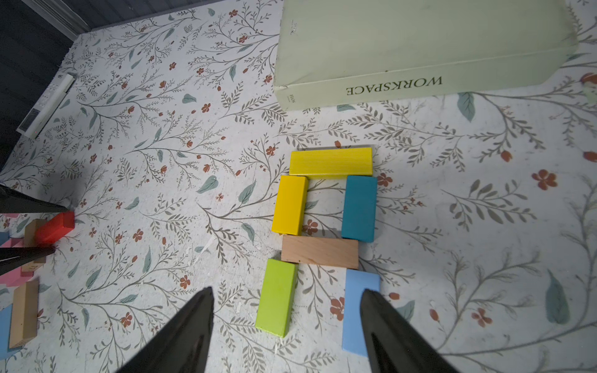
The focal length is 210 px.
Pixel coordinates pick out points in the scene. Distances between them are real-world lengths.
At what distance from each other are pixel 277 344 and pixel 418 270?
0.149 meters

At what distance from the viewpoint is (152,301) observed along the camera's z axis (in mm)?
255

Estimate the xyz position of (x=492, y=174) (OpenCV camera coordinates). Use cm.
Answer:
(19.0, -0.8, 19.5)

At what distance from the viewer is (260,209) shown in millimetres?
253

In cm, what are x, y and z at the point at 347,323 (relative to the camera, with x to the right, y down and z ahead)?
(5.0, 11.3, 18.0)

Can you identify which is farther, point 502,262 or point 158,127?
point 158,127

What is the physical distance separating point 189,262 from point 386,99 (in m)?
0.300

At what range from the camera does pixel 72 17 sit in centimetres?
55.6

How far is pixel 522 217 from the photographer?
17.9 cm

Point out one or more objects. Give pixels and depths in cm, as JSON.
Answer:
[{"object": "pale green book", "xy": [420, 42], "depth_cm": 21.5}]

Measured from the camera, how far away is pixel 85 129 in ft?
1.361

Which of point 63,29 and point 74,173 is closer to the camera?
point 74,173

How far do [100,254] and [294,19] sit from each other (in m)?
0.411

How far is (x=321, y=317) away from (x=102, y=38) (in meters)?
0.745

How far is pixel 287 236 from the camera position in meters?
0.219

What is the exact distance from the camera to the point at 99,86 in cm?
45.1

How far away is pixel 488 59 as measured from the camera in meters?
0.191
